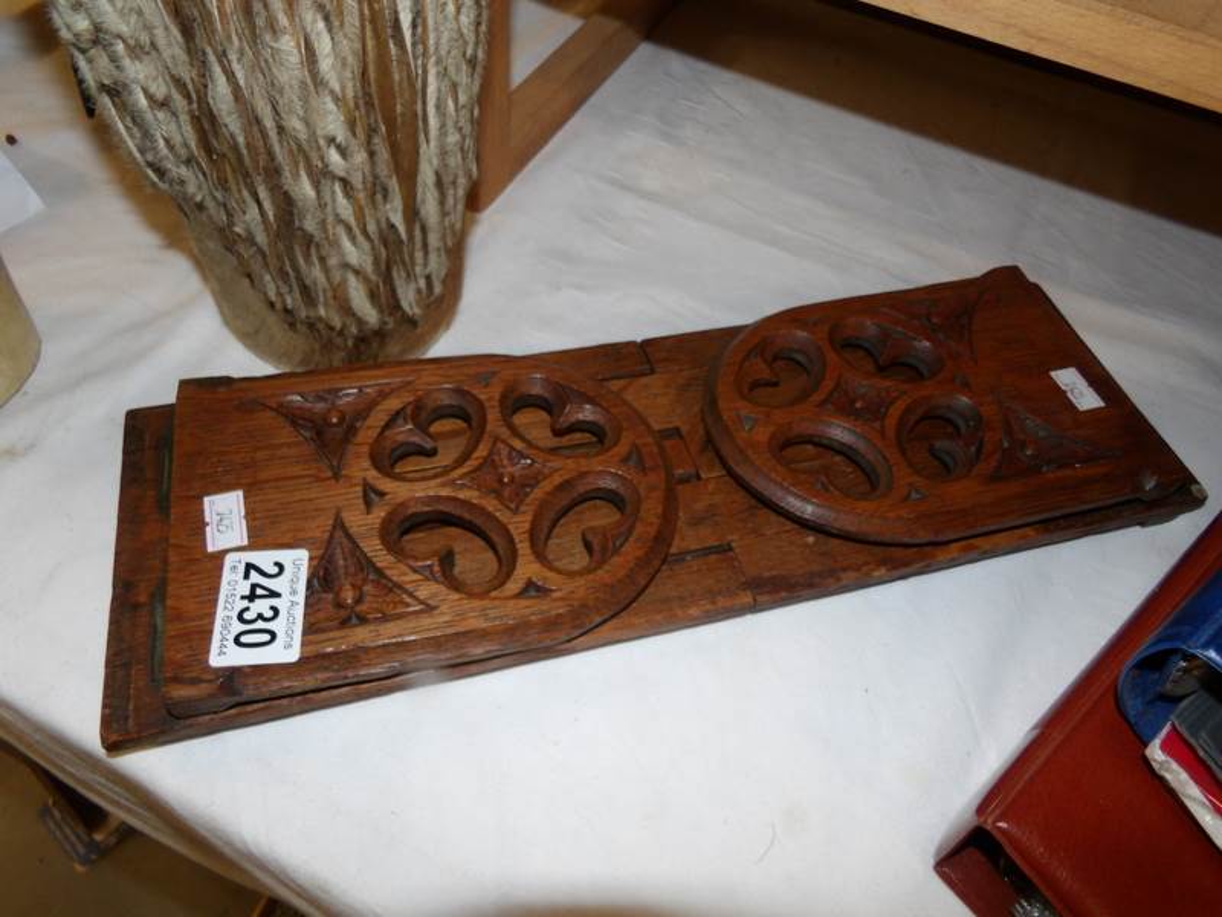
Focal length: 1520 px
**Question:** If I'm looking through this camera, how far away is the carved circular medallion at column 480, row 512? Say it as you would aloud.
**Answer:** Four hundred seventy-four millimetres.

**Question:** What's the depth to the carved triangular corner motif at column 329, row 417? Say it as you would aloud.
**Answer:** Four hundred eighty-nine millimetres.

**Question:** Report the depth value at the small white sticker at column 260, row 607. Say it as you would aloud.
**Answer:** Four hundred fifty millimetres.

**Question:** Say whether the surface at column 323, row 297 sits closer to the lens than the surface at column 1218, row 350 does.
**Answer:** Yes.

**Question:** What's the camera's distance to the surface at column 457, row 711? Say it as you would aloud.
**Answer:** Four hundred seventy-nine millimetres.

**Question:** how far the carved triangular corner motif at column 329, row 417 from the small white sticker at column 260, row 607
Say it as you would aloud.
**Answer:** Seventy millimetres.

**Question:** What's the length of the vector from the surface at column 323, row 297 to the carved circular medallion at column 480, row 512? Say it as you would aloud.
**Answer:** Ninety-one millimetres.

